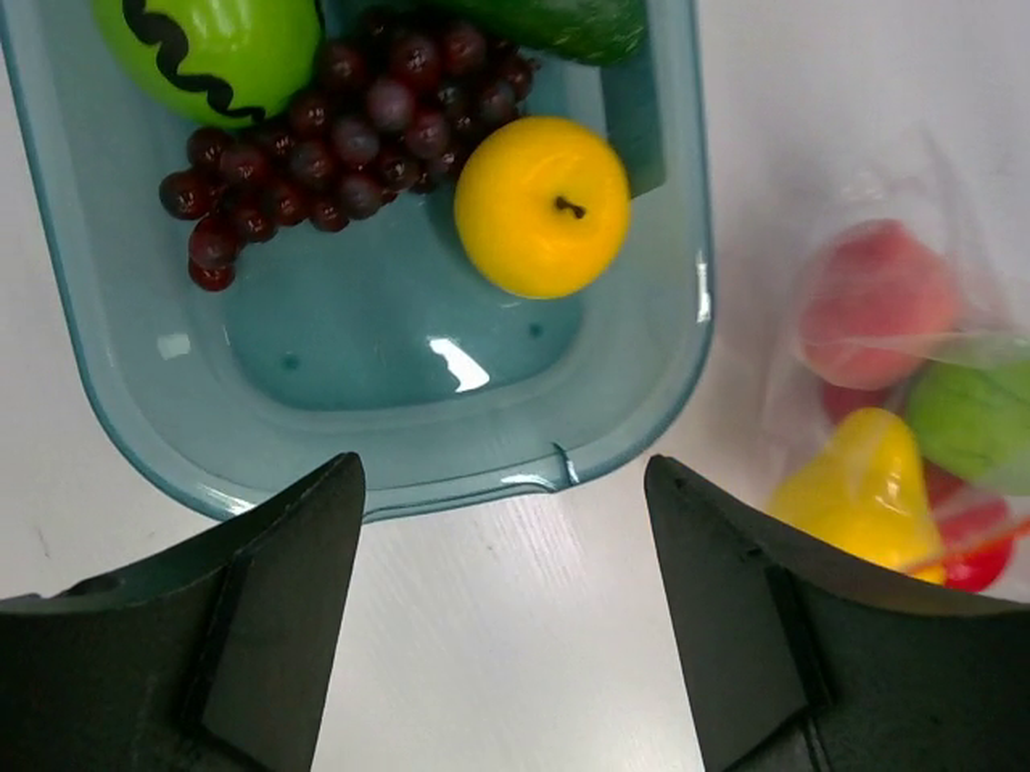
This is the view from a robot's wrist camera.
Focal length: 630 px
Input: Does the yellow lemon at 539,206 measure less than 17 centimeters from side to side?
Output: Yes.
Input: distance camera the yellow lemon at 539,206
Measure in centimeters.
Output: 26.5
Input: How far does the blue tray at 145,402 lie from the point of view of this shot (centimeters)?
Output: 23.1
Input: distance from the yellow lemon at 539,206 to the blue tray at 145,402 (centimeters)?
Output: 17.2
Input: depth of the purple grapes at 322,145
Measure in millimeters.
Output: 258
